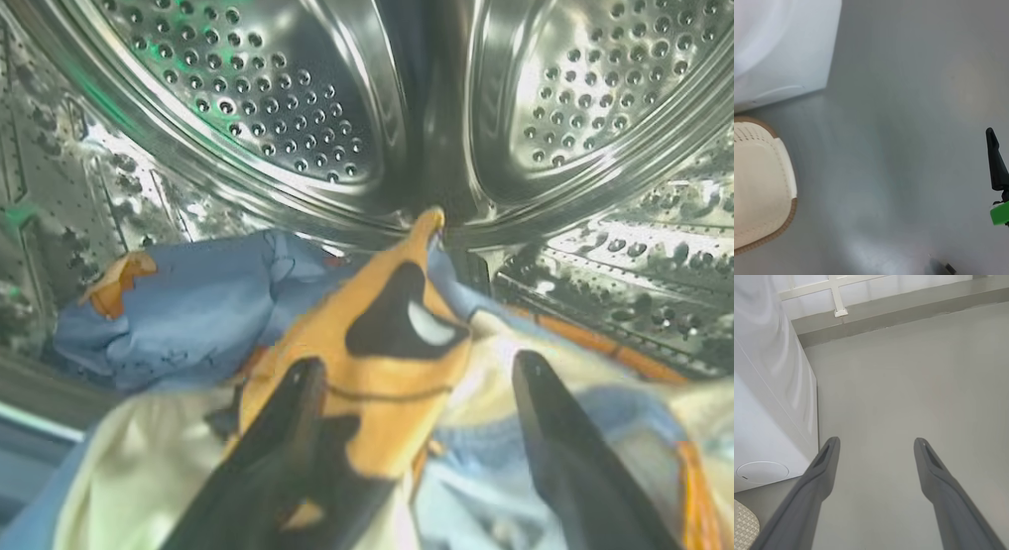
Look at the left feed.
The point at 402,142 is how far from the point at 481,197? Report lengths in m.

~0.073 m.

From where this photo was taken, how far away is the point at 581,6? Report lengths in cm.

~30.7 cm.

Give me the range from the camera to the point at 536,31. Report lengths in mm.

~318 mm.

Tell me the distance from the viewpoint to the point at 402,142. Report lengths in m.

~0.376 m.

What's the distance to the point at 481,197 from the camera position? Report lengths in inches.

~15.0 in.

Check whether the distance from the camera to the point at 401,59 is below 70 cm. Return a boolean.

True

